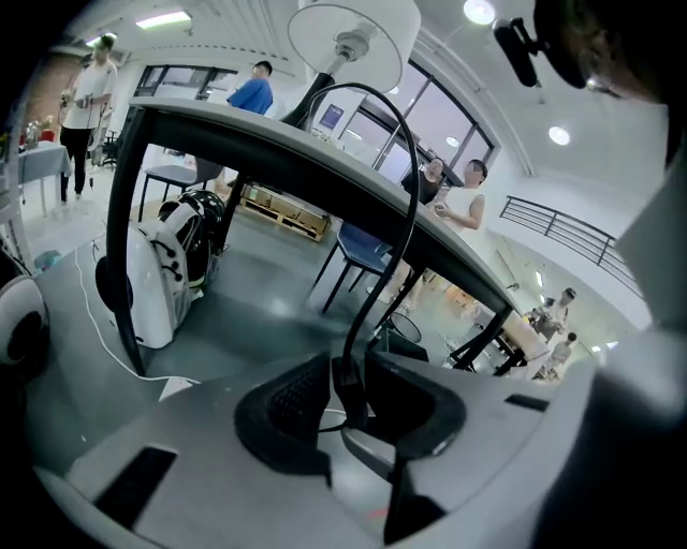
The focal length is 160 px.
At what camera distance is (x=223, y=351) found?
1.752 feet

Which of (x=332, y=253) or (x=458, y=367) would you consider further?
(x=332, y=253)

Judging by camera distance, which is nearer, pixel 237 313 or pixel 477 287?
pixel 477 287

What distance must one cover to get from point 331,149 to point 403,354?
0.91m

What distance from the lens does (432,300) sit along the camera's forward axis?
2.72 meters

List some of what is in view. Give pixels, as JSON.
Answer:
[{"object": "blue chair", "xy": [360, 250]}]

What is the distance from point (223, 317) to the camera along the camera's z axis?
0.65 meters

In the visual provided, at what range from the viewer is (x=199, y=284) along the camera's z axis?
0.59 metres

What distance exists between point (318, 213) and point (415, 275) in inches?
61.30

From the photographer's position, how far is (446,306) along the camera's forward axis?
9.523 ft

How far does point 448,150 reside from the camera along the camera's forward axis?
308.1 centimetres

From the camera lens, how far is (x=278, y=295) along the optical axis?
98.1cm

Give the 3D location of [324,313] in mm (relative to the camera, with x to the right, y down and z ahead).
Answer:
(-145, 283, 1072)

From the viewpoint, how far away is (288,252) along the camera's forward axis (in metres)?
1.50

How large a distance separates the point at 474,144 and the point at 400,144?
2441 mm

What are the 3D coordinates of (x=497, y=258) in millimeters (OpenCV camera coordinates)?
(5310, -460, 4470)

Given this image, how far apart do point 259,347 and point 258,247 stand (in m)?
0.94

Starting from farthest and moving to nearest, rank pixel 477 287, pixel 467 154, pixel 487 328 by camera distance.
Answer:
1. pixel 467 154
2. pixel 487 328
3. pixel 477 287
